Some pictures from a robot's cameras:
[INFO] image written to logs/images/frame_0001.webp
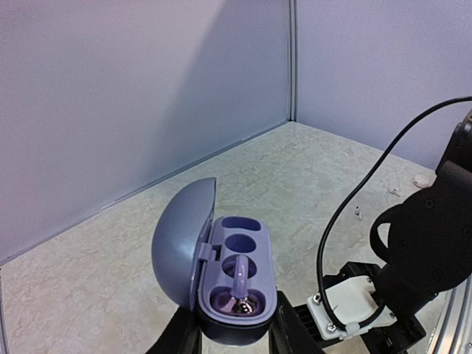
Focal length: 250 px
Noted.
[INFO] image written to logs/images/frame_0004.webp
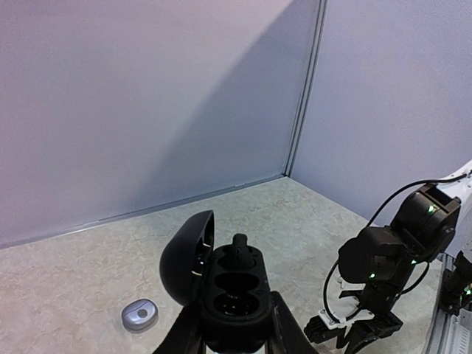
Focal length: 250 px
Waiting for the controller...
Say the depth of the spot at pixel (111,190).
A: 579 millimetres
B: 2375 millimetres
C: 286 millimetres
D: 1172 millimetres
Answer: A
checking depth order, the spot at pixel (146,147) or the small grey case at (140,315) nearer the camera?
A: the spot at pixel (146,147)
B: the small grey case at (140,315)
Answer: B
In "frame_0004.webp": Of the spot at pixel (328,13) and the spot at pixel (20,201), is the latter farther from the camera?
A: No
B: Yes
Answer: A
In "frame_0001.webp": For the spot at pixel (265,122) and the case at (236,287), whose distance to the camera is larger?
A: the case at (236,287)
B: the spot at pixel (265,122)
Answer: B
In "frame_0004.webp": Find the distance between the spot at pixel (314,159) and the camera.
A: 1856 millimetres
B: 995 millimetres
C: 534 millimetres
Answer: B
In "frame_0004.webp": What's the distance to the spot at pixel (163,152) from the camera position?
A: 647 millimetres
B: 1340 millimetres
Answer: A
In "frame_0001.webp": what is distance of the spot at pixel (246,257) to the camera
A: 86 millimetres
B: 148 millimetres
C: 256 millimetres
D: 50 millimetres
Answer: A
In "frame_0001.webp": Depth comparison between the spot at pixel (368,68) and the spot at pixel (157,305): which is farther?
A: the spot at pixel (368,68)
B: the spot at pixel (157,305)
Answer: A
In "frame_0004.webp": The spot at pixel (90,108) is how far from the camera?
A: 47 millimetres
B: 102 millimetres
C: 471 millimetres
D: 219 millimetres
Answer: C
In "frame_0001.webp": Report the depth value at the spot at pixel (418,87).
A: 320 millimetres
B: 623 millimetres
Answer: B
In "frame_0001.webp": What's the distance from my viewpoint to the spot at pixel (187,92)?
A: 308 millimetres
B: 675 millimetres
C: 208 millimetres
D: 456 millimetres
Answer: B
